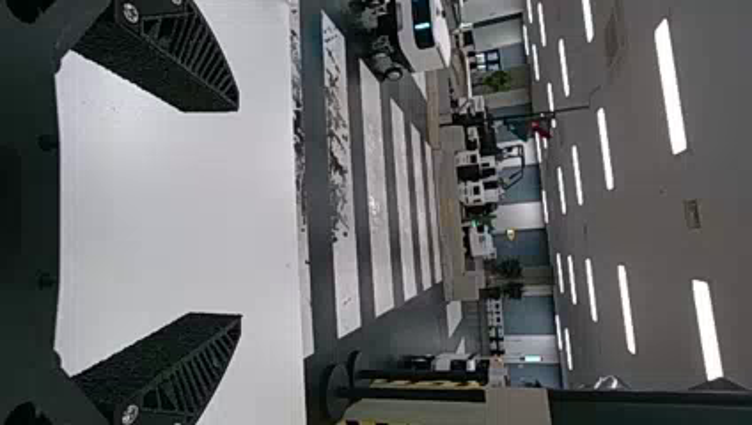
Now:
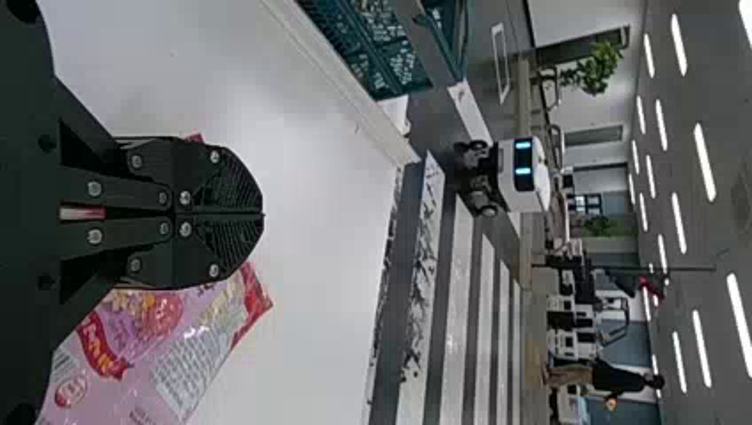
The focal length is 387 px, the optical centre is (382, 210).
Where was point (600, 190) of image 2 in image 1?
[498, 44]
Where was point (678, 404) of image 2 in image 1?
[560, 225]
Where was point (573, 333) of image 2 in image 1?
[480, 183]
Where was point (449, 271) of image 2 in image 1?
[362, 138]
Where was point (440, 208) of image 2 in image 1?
[345, 73]
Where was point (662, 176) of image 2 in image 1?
[551, 21]
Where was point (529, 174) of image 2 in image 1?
[428, 28]
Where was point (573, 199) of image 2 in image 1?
[474, 57]
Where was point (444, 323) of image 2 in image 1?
[364, 186]
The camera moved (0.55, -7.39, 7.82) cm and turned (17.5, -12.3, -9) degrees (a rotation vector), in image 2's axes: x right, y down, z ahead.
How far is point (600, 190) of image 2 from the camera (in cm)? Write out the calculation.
Same point in image 1: (498, 44)
Lens distortion: small
With the camera's turn undone = (498, 44) rotated by (-17.5, 12.3, 9) degrees = (600, 189)
Parallax in y = 189 − 190 = -1 px, too small to triangulate
Depth by eye ≈ 1298.3 cm
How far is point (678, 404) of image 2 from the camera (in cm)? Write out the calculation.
Same point in image 1: (560, 225)
Lens distortion: small
With the camera's turn undone = (560, 225) rotated by (-17.5, 12.3, 9) degrees = (678, 403)
Parallax in y = 403 − 404 = -1 px, too small to triangulate
Depth by eye ≈ 839.3 cm
